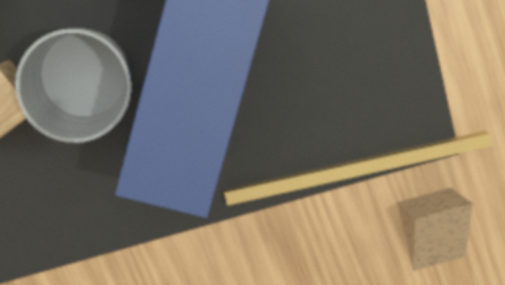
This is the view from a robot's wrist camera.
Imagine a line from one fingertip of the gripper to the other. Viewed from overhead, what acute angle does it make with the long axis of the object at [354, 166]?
Roughly 12°
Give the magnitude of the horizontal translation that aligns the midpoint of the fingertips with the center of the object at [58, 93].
Roughly 70mm
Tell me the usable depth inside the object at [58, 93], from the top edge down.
Roughly 60mm
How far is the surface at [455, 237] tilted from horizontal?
Roughly 33°
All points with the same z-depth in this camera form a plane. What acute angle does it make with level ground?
Roughly 15°
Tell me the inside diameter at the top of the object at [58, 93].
Roughly 73mm
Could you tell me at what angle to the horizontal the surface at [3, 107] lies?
Roughly 0°
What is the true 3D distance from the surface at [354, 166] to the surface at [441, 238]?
Roughly 91mm
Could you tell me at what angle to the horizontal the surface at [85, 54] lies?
Roughly 0°
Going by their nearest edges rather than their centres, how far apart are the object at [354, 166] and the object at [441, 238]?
Roughly 30mm
